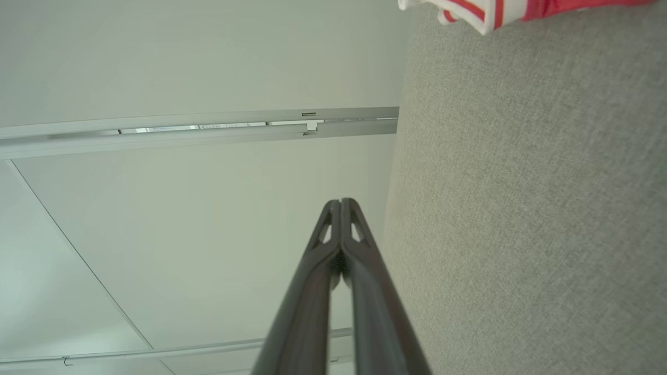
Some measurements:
Please determine how far apart the surface at (617, 205) and the surface at (158, 165) are. Measure in cm. A rough figure will do. -> Roughly 81 centimeters.
If I'm looking through this camera, how far away is the surface at (535, 27) (cm)? A rough figure will do. -> The surface at (535, 27) sits about 15 centimeters away.
Figure out the depth difference between the surface at (101, 38) and the closer surface at (617, 205)
Measure in cm. A rough figure will do. -> It's 41 centimeters farther away.
Depth of the surface at (495, 174) from the viewer (cm)? A rough figure will do. -> It's roughly 19 centimeters from the lens.
